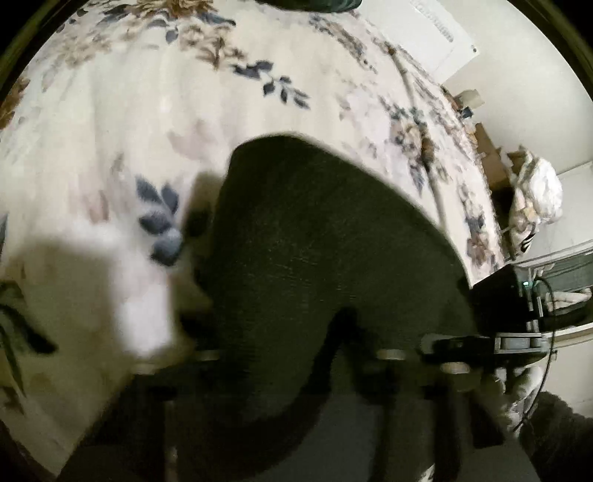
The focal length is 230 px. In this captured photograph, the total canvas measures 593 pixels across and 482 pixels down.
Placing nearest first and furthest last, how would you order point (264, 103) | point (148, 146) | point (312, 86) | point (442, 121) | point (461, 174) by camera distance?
1. point (148, 146)
2. point (264, 103)
3. point (312, 86)
4. point (461, 174)
5. point (442, 121)

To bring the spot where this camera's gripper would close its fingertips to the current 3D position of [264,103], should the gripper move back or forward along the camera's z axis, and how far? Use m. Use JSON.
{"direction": "forward", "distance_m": 0.024}

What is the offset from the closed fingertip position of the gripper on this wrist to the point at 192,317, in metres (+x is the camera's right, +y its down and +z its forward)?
(-0.050, -0.004, -0.035)

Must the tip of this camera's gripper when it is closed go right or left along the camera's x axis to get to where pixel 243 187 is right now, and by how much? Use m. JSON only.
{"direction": "left", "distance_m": 0.024}

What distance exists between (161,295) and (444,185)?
385 mm

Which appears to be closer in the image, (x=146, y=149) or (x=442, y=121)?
(x=146, y=149)

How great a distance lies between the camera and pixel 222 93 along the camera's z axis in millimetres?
135

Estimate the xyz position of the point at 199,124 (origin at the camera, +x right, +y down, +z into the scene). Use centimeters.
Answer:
(-6.4, -8.2, 12.0)

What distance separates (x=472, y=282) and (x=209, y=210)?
0.381 meters

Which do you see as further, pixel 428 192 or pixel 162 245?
pixel 428 192

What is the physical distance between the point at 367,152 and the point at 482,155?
1.778 m

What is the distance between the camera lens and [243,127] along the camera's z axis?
0.138 meters

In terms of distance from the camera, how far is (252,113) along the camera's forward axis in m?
0.145

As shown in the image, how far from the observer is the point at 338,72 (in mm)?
236

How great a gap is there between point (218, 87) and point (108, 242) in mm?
136

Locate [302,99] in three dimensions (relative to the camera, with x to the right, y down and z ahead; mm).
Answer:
(3, -143, 180)

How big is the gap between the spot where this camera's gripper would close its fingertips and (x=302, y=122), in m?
0.150

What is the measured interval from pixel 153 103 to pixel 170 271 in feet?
0.374

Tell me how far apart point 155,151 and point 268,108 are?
0.097 metres

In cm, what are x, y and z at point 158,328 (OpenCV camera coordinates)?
(-6.5, 3.6, 8.6)

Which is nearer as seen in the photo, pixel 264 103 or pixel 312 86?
pixel 264 103

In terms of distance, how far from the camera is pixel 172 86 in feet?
0.372

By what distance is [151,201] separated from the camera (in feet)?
0.315

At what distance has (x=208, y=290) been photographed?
100 millimetres

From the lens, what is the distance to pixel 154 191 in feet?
0.321

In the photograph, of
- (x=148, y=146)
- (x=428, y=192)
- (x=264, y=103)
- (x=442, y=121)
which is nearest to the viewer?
(x=148, y=146)

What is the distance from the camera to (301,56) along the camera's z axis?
0.204m
